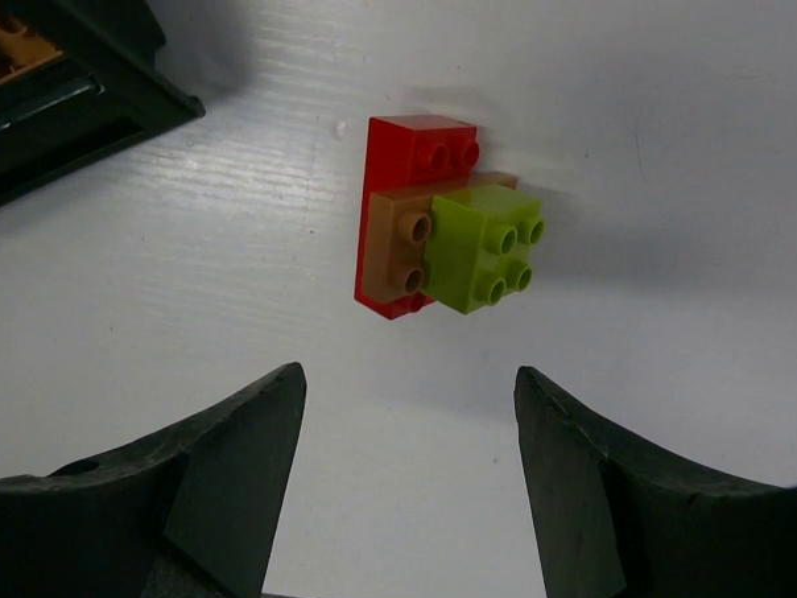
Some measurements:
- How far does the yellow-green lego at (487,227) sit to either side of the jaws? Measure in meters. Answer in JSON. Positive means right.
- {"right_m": 0.022}
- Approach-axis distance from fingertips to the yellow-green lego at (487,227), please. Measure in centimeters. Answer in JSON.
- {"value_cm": 3.0}
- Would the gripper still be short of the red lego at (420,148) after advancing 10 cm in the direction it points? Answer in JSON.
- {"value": false}
